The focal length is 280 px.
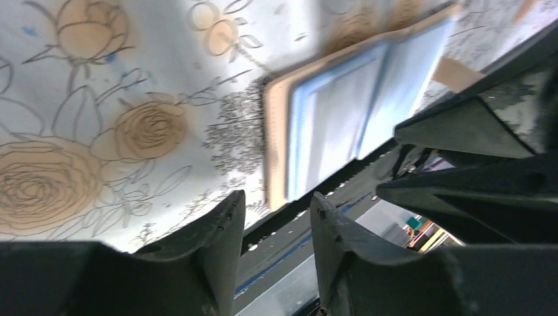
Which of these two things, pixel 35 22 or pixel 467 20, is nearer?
pixel 35 22

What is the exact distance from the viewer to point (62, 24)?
0.07 meters

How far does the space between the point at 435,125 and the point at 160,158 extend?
148mm

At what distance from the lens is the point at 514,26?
29.4cm

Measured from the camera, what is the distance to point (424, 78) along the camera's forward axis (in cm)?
21.1

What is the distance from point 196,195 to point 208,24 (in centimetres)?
8.5

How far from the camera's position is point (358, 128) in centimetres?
19.6

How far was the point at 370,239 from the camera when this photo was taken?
0.08 meters

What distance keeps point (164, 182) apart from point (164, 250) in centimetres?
6.3

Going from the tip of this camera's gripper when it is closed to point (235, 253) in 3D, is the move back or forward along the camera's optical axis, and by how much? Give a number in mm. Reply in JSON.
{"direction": "back", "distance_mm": 36}

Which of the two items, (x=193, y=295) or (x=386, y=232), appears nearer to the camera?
(x=193, y=295)

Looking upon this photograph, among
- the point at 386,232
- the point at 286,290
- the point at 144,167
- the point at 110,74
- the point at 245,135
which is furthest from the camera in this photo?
the point at 386,232

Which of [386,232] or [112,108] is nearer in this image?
[112,108]

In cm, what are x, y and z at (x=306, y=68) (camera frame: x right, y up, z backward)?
(1.2, 4.4, -13.5)

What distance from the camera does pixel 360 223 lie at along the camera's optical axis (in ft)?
1.33

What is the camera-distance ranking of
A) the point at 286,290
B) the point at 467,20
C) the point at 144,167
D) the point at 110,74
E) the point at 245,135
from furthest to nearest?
the point at 286,290
the point at 467,20
the point at 245,135
the point at 144,167
the point at 110,74

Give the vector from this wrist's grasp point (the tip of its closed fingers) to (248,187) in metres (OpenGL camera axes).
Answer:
(-0.017, 0.002, -0.023)

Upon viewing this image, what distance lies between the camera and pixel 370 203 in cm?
35.6

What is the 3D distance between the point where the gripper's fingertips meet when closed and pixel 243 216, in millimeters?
22

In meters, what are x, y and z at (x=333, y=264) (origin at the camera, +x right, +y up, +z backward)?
(0.015, -0.029, -0.079)

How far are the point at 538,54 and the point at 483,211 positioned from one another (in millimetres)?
70

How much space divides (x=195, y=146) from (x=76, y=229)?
0.06m

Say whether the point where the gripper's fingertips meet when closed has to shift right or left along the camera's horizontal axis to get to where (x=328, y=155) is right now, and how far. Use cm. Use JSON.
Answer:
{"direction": "right", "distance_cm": 3.4}

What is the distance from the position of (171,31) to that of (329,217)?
3.25 inches

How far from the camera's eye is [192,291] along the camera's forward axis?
60 mm

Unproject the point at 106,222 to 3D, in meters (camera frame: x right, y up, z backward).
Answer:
(-0.075, -0.026, -0.121)

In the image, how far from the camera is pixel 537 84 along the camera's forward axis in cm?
12.2
